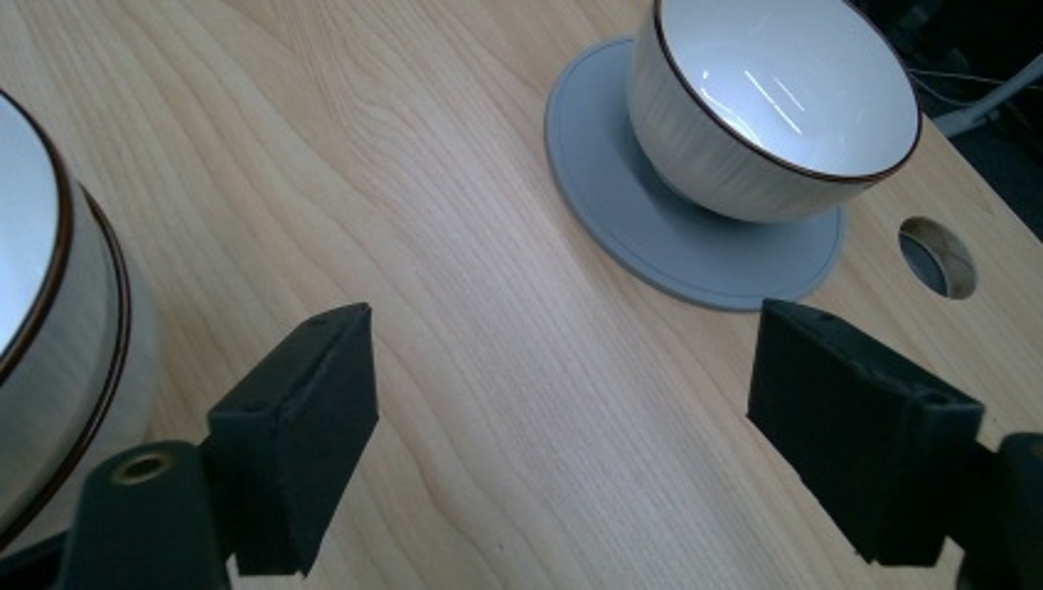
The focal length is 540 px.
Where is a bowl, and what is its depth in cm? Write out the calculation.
Pixel: (820, 131)
Edge pixels: (628, 110), (918, 110)
Apparent size = 918 - 628 = 290 px
Physical size ≈ 11.7 cm
Distance from the camera = focal length × physical size / apparent size = 540 × 11.7 / 290 = 21.8 cm
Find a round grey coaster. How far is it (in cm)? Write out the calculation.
Pixel: (726, 264)
Edge pixels: (552, 93), (802, 293)
Apparent size = √((802 - 552)² + (293 - 93)²) = 320 px
Physical size ≈ 14.7 cm
Distance from the camera = focal length × physical size / apparent size = 540 × 14.7 / 320 = 24.8 cm
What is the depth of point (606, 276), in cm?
22.3
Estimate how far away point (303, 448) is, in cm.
6.8
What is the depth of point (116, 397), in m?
0.107
